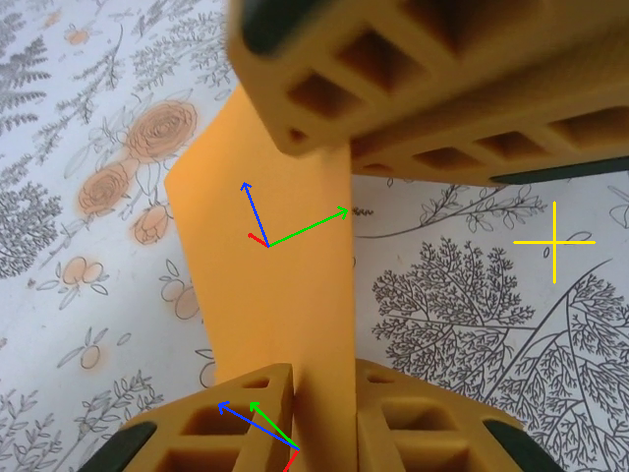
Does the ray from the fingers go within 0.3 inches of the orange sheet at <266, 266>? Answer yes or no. no
